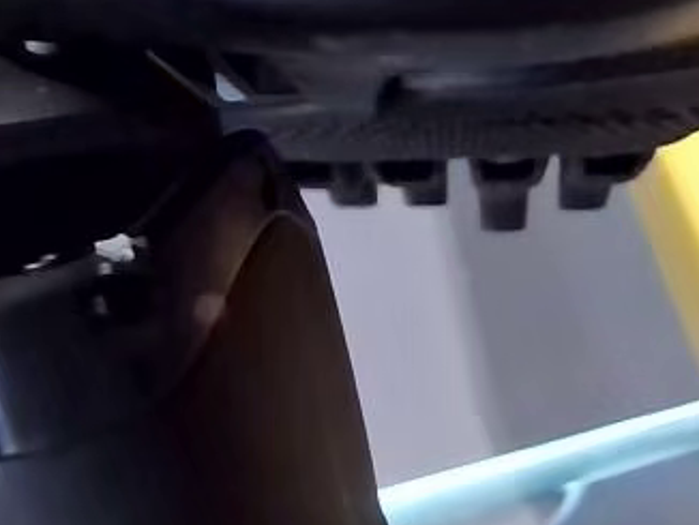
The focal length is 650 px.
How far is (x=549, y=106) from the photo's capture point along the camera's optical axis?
7.8 centimetres

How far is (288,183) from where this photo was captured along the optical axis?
83mm

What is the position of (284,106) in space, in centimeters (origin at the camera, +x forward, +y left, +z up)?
(8.1, 0.8, 1.9)

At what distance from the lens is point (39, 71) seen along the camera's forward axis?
70 mm

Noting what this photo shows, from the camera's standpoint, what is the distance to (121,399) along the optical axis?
5.7 centimetres

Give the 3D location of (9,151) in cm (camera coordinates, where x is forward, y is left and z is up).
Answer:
(7.0, 3.6, 1.2)

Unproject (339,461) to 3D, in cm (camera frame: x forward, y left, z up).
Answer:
(8.5, 0.1, -2.6)

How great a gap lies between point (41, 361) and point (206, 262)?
0.057ft

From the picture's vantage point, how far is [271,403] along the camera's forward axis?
0.071 meters

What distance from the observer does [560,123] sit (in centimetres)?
8.2

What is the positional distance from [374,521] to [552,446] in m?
0.106

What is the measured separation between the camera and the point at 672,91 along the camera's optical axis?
0.071 metres

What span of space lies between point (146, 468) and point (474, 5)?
5.0 centimetres

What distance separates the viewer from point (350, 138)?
90 millimetres

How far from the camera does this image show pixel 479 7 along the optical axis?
5.6cm

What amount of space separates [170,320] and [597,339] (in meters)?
0.145

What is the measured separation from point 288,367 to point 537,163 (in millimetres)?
50

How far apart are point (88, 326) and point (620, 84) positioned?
61mm
